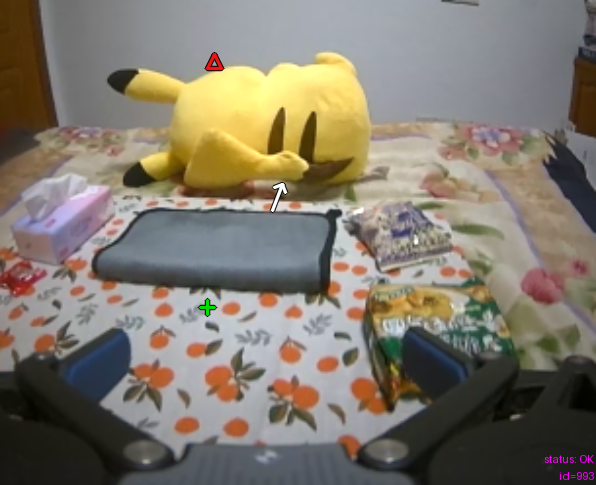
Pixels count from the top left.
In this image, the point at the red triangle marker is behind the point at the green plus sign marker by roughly one hundred twenty-four centimetres.
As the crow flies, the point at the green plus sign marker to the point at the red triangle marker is one hundred fifty-five centimetres.
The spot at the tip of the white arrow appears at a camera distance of seventy-eight centimetres.
